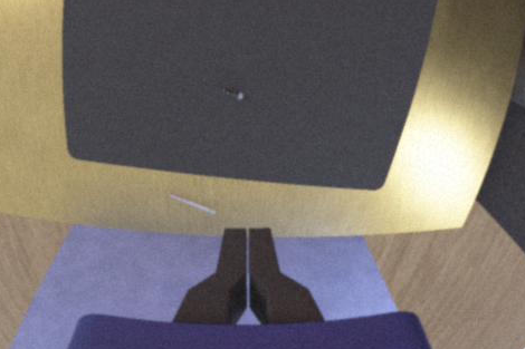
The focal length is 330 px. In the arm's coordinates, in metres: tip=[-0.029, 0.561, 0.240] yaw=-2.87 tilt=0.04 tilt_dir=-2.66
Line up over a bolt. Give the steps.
Bolt: pixel (234, 93)
Going straight down, the gripper lands at: (238, 93)
Offset right in the picture ~ -0.004 m
Offset up in the picture ~ 0.000 m
Picture right, in the arm's axes = (cos(yaw), sin(yaw)) = (cos(-2.87), sin(-2.87)) = (-0.963, -0.268)
Picture up, in the arm's axes = (-sin(yaw), cos(yaw)) = (0.268, -0.963)
Move = offset right * picture right + offset up * picture up = -0.004 * (-0.963, -0.268) + 0.000 * (0.268, -0.963) = (0.004, 0.001) m
New position = tip + move = (-0.029, 0.561) + (0.004, 0.001) = (-0.025, 0.562) m
Distance to move = sqrt(0.004**2 + 0.001**2) = 0.004 m
Lined up to begin with (within 0.02 m)? 0.004 < 0.02, so yes
